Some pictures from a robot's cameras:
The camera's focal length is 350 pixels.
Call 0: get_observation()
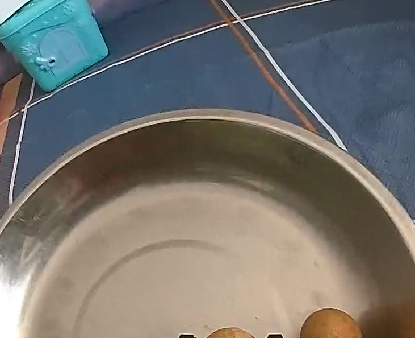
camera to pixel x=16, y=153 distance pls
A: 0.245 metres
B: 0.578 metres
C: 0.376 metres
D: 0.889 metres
A

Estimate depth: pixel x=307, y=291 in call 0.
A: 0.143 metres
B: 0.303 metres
A

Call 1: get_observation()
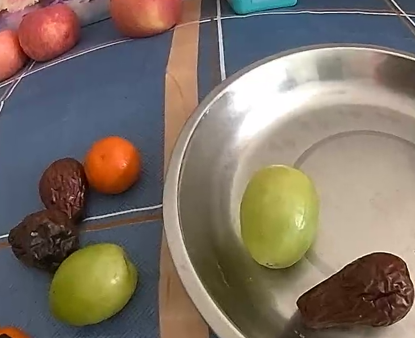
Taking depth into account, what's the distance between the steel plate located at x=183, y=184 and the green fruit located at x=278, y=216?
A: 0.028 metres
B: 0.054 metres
B

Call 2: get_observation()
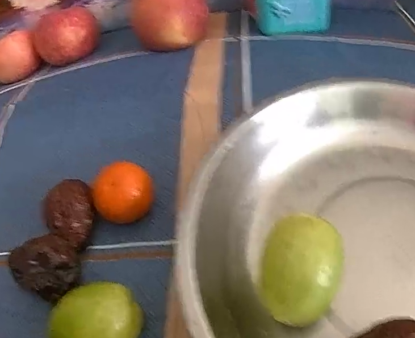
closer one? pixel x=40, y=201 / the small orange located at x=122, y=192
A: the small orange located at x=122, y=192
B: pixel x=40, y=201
A

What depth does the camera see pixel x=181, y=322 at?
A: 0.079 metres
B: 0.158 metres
B

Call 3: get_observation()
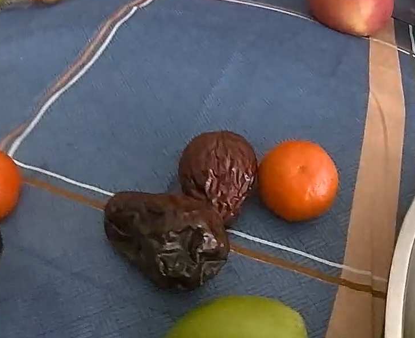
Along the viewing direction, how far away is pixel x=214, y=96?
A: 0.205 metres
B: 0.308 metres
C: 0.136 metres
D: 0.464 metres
A

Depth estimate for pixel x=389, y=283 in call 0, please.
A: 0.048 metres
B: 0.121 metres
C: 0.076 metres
B

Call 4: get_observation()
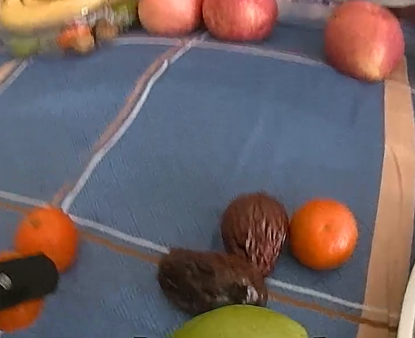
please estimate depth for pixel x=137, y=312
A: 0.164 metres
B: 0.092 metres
A

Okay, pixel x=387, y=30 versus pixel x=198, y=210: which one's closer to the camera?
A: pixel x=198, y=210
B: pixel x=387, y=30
A

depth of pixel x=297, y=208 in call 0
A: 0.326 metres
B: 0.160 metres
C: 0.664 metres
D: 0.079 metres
B

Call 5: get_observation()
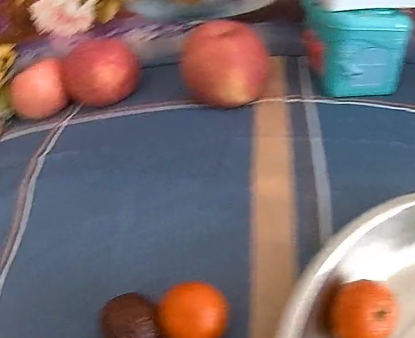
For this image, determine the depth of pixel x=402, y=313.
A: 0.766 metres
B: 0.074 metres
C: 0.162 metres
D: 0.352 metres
C

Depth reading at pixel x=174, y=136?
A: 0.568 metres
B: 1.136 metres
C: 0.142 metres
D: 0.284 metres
D

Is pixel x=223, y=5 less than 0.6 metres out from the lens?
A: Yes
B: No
A

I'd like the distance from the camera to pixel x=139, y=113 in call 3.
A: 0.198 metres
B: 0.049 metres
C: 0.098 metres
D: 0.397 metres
A

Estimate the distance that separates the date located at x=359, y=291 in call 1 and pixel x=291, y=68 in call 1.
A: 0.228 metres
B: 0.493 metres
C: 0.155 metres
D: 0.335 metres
C

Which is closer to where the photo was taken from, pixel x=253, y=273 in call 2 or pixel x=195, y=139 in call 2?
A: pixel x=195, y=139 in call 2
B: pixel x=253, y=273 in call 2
B

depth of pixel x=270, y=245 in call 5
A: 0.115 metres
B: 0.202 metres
B

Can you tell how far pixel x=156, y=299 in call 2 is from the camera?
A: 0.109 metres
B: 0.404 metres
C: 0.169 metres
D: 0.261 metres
C

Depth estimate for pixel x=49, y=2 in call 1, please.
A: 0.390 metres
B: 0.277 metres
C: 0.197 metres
A

